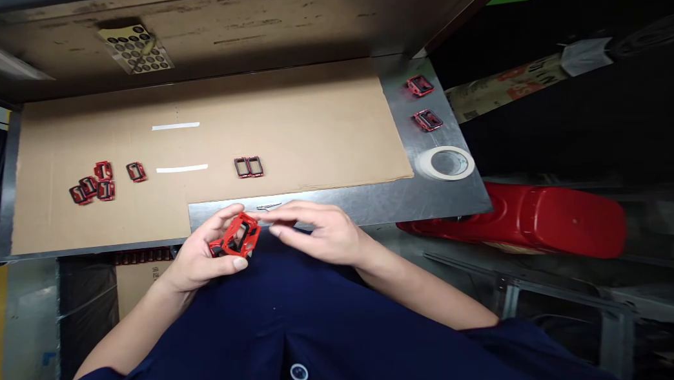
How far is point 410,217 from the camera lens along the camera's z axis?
0.602 meters

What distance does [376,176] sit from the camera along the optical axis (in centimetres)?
57.7

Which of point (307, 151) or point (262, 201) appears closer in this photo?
point (262, 201)

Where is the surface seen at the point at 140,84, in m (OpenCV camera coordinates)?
(-0.482, -0.368, 0.355)

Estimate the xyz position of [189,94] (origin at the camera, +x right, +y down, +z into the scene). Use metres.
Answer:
(-0.366, -0.339, 0.416)

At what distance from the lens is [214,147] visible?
0.438 meters

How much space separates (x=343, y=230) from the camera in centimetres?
24.1

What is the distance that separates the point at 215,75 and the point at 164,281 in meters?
0.614

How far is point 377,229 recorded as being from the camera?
1541mm

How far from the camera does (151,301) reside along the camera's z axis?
0.624ft

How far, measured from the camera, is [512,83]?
128.6 centimetres

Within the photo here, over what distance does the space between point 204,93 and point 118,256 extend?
2.956 ft

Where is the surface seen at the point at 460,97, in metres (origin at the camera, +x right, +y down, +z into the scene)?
(0.603, -0.666, 1.400)

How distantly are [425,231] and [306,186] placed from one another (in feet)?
3.670

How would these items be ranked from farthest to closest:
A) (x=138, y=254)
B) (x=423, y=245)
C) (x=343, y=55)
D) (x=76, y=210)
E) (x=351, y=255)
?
(x=423, y=245), (x=138, y=254), (x=343, y=55), (x=76, y=210), (x=351, y=255)

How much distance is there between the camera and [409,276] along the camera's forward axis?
29.7 centimetres

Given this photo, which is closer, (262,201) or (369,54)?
(262,201)

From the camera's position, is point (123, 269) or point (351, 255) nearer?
point (351, 255)

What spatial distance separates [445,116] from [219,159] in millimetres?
580

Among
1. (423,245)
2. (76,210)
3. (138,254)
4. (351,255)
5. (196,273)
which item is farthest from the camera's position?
(423,245)

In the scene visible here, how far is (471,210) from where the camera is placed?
65.9cm

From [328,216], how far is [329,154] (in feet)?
1.108

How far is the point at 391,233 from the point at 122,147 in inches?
60.32
